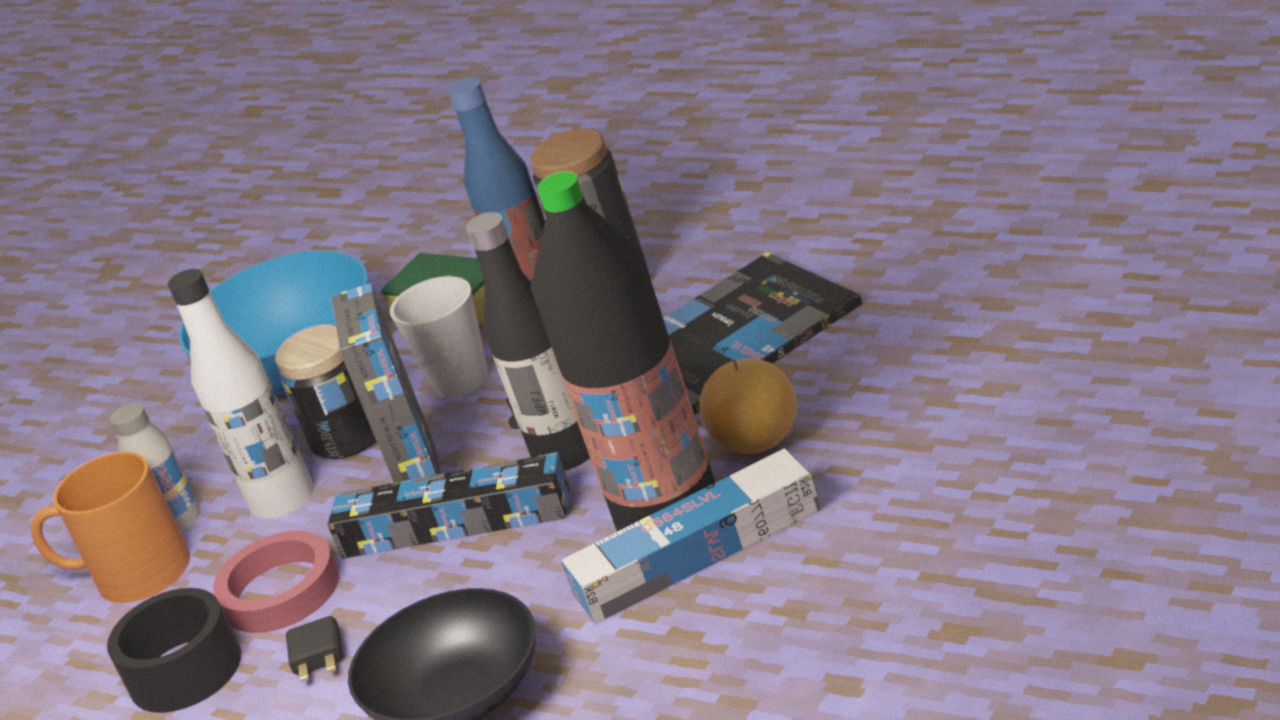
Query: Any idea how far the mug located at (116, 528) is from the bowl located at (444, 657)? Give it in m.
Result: 0.33
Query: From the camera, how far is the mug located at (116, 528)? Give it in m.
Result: 1.97
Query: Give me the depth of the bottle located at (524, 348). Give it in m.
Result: 1.93
